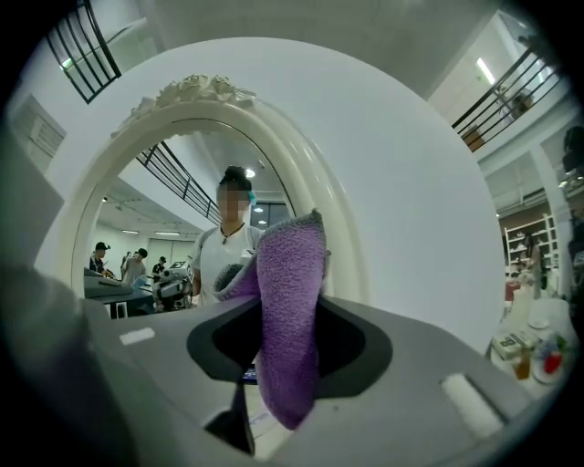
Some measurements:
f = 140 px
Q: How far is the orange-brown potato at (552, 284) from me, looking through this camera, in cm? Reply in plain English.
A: I can't spot any orange-brown potato.
